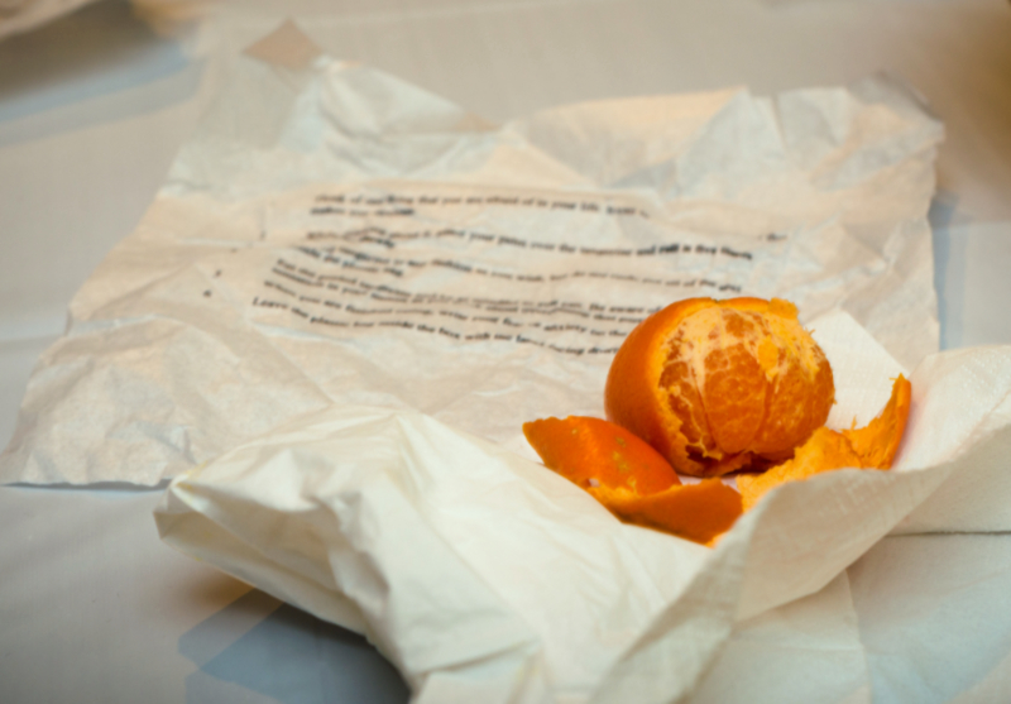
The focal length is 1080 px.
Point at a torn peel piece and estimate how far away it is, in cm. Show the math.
Location: (632, 477)
Endpoints: (526, 424), (728, 527)
Apparent size = √((728 - 526)² + (527 - 424)²) = 227 px
True size ≈ 5.8 cm
Distance from the camera = focal length · true size / apparent size = 1080 · 5.8 / 227 = 27.6 cm
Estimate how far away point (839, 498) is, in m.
0.241
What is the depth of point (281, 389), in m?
0.373
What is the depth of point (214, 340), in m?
0.389
